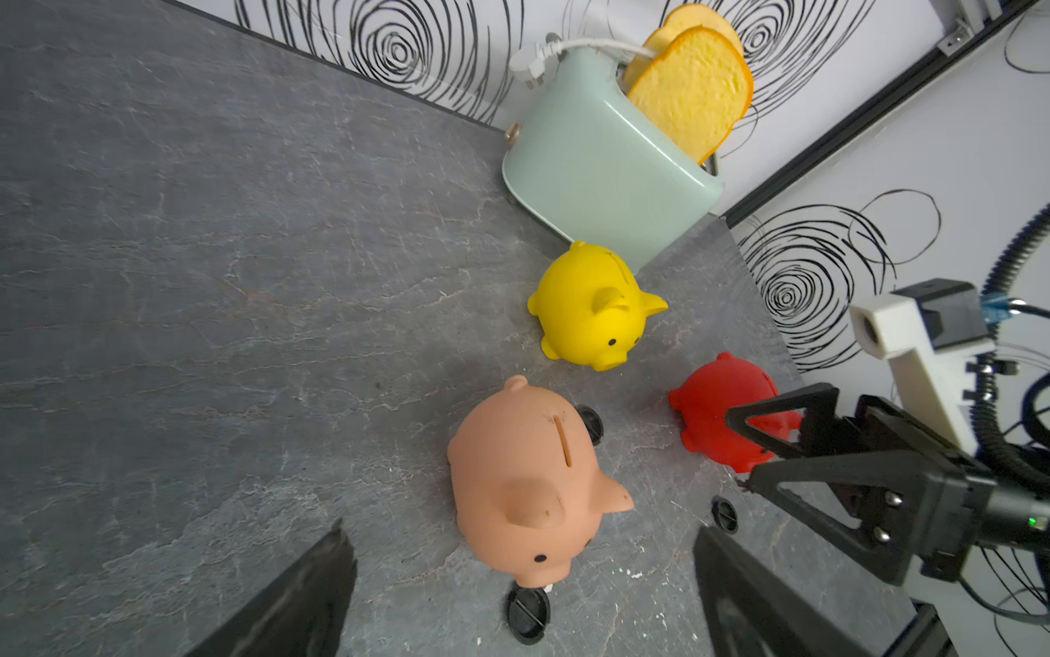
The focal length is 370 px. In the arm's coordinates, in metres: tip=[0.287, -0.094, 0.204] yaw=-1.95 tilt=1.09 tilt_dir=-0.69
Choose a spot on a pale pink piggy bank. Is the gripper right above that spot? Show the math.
Pale pink piggy bank: pixel (534, 491)
Going straight down, the gripper lands at: (367, 556)
Offset right in the picture ≈ 0.065 m
Offset up in the picture ≈ 0.028 m
Picture right, in the arm's axes = (cos(yaw), sin(yaw)) = (cos(-1.95), sin(-1.95)) = (-0.370, -0.929)
Picture up, in the arm's axes = (-sin(yaw), cos(yaw)) = (0.929, -0.370)
Move = offset right × picture right + offset up × picture up = 0.065 × (-0.370, -0.929) + 0.028 × (0.929, -0.370) = (0.002, -0.071) m
New position = tip + move = (0.287, -0.094) + (0.002, -0.071) = (0.289, -0.165) m
Length of the move = √(0.002² + (-0.071)²) = 0.071 m
Lined up (within 0.02 m)? 0.071 ≥ 0.02, so no
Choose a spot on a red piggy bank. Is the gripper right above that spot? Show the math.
Red piggy bank: pixel (730, 381)
Going straight down, the gripper lands at: (367, 556)
Offset right in the picture ≈ 0.333 m
Offset up in the picture ≈ 0.158 m
Picture right, in the arm's axes = (cos(yaw), sin(yaw)) = (cos(-1.95), sin(-1.95)) = (-0.370, -0.929)
Picture up, in the arm's axes = (-sin(yaw), cos(yaw)) = (0.929, -0.370)
Move = offset right × picture right + offset up × picture up = 0.333 × (-0.370, -0.929) + 0.158 × (0.929, -0.370) = (0.024, -0.368) m
New position = tip + move = (0.287, -0.094) + (0.024, -0.368) = (0.311, -0.462) m
Length of the move = √(0.024² + (-0.368)²) = 0.369 m
Lined up (within 0.02 m)? 0.369 ≥ 0.02, so no
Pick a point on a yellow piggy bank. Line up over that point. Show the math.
Yellow piggy bank: pixel (592, 309)
Going straight down, the gripper lands at: (367, 556)
Offset right in the picture ≈ 0.140 m
Offset up in the picture ≈ 0.180 m
Picture right, in the arm's axes = (cos(yaw), sin(yaw)) = (cos(-1.95), sin(-1.95)) = (-0.370, -0.929)
Picture up, in the arm's axes = (-sin(yaw), cos(yaw)) = (0.929, -0.370)
Move = offset right × picture right + offset up × picture up = 0.140 × (-0.370, -0.929) + 0.180 × (0.929, -0.370) = (0.115, -0.197) m
New position = tip + move = (0.287, -0.094) + (0.115, -0.197) = (0.402, -0.291) m
Length of the move = √(0.115² + (-0.197)²) = 0.228 m
Lined up already (within 0.02 m)? 0.228 ≥ 0.02, so no
